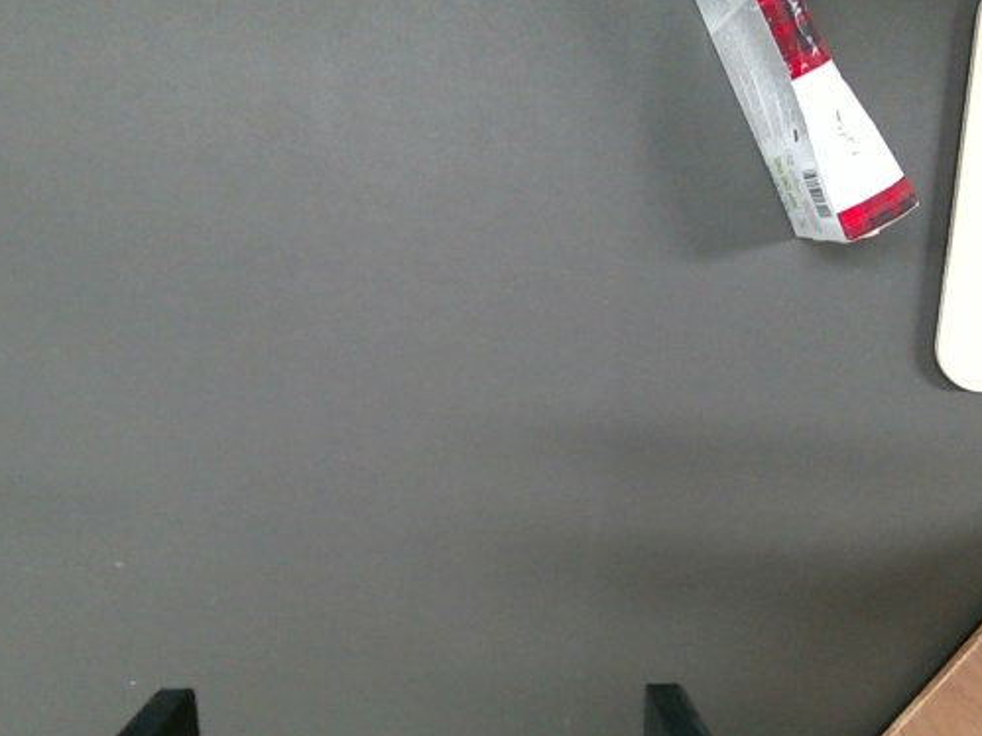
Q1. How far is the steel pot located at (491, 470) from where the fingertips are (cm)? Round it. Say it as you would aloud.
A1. Not in frame.

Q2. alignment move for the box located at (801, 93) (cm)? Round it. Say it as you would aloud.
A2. Right by eighteen centimetres and up by twenty centimetres.

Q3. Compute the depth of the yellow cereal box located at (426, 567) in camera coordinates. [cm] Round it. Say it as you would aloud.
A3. Not in this picture.

